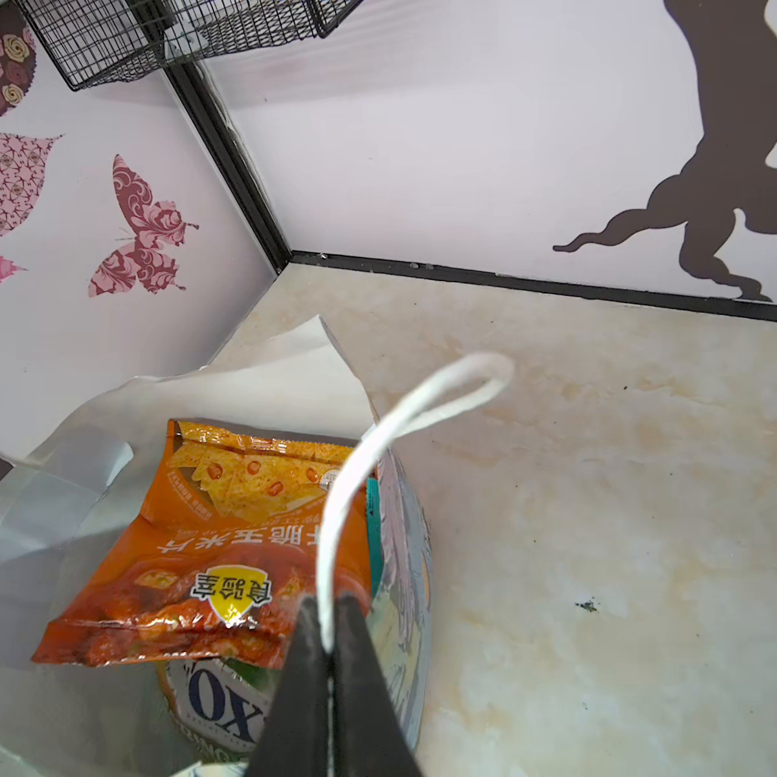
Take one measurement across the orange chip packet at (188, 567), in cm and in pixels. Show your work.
Physical size ≈ 12.3 cm
Edge pixels: (164, 658), (225, 429)
Size in pixels = √((225 − 164)² + (658 − 429)²) = 237 px
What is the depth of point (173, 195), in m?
0.641
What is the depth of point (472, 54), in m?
0.421
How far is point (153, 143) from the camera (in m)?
0.602
